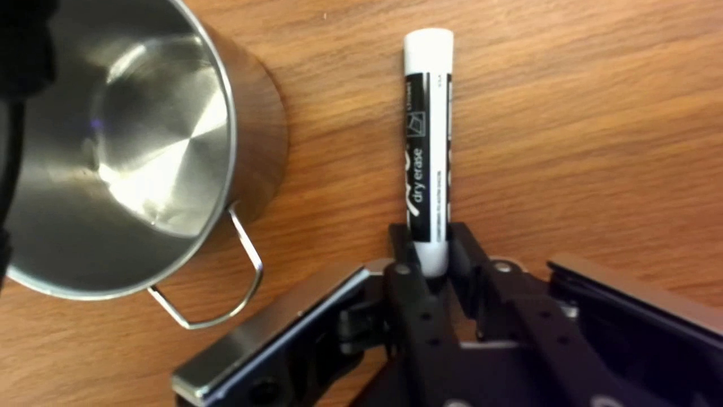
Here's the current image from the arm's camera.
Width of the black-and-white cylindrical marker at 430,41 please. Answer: about 0.7 inches
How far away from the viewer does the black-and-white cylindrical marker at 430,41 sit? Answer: about 6.0 inches
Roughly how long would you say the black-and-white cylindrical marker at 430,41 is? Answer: about 3.7 inches
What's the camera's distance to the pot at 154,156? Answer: about 7.5 inches
